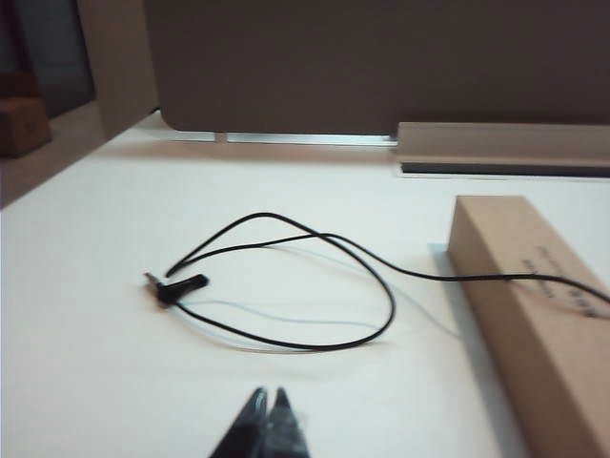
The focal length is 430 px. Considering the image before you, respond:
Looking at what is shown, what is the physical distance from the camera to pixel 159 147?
79.0 cm

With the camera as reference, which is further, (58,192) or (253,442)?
(58,192)

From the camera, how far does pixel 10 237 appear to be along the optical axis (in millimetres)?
486

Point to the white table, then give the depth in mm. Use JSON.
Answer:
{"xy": [96, 363], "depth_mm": 319}

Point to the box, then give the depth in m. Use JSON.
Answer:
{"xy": [543, 305], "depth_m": 0.278}

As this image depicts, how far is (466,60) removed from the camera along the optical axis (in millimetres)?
707

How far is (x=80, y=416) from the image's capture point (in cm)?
27.8

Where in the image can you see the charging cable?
(325, 235)

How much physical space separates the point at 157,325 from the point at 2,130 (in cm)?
282.4

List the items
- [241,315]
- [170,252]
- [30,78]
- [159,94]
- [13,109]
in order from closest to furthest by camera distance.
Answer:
[241,315], [170,252], [159,94], [13,109], [30,78]

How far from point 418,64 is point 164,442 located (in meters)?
0.660

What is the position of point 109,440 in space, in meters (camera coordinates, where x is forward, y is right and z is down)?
(0.263, -0.124, 0.127)

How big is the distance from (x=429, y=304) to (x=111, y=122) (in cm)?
214.6

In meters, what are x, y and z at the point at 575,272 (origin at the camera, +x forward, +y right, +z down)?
(0.311, 0.187, 0.030)

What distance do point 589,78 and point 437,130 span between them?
252 mm

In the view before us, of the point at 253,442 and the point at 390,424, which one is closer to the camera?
the point at 253,442

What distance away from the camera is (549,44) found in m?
0.683

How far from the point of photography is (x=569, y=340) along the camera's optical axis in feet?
0.819

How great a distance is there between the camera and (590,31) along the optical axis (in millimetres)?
668

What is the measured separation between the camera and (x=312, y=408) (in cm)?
28.5
